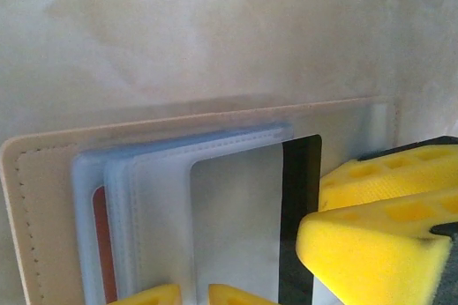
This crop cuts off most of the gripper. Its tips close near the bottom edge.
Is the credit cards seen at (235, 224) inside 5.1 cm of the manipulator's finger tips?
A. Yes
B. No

A. Yes

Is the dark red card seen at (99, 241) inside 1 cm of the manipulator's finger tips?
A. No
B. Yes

A. No

